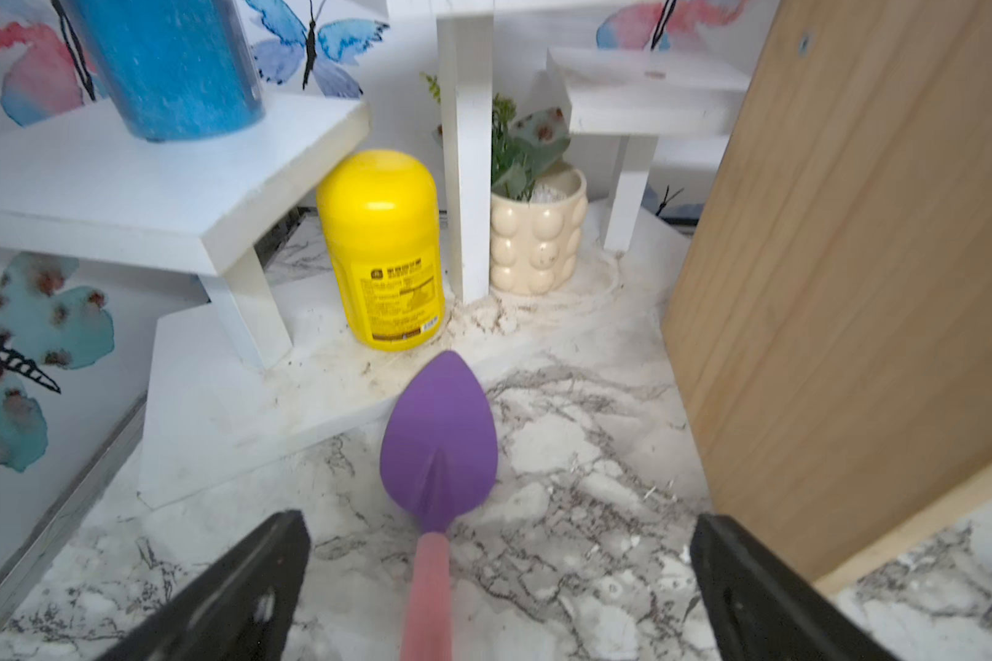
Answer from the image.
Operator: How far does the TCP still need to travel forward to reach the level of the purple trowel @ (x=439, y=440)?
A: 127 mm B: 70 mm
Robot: A
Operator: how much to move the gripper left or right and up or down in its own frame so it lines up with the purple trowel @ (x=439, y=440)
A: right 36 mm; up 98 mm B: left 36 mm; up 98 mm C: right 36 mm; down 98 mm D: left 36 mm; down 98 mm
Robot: D
